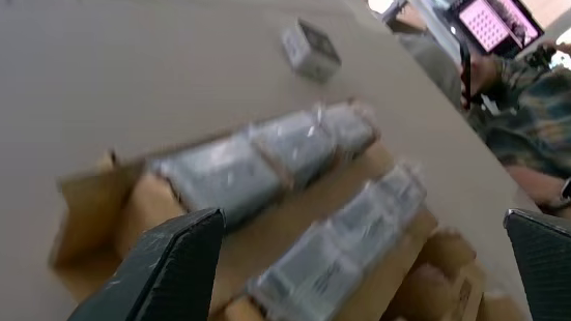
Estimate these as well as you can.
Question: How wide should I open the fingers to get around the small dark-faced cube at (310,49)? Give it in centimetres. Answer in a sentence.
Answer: The real width of the small dark-faced cube at (310,49) is roughly 5.7 centimetres.

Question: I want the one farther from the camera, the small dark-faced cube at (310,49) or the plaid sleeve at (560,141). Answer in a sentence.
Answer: Between the small dark-faced cube at (310,49) and the plaid sleeve at (560,141), the greater distance from the camera belongs to the plaid sleeve.

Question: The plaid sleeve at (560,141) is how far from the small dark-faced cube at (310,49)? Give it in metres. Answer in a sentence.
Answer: distance from the small dark-faced cube at (310,49) to the plaid sleeve at (560,141) is roughly 0.764 metres

